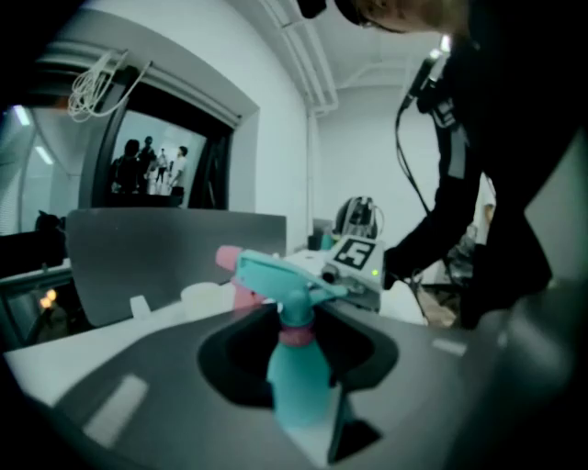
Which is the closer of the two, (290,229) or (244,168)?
(244,168)

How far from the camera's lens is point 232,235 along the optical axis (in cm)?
43.5

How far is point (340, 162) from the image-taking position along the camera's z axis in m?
1.758

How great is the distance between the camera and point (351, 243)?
8.18 inches

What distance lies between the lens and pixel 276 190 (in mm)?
1004

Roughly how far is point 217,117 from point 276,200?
70.2 centimetres

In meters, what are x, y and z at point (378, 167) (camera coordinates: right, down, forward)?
(1.092, -0.897, 1.560)

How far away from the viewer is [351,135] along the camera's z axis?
5.399ft

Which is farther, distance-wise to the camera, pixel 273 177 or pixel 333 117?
pixel 333 117

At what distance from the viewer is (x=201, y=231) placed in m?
0.337

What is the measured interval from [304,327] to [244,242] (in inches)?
17.45

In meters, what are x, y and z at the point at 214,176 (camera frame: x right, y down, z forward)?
(-0.570, -0.415, 0.854)

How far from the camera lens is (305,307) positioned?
0.090 m

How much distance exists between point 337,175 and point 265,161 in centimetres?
127.1

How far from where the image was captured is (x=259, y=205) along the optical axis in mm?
826

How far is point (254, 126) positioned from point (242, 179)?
374 millimetres

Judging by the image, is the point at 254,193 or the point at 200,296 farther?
the point at 254,193

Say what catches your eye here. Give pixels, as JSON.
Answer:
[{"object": "glazed wall", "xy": [134, 128]}]
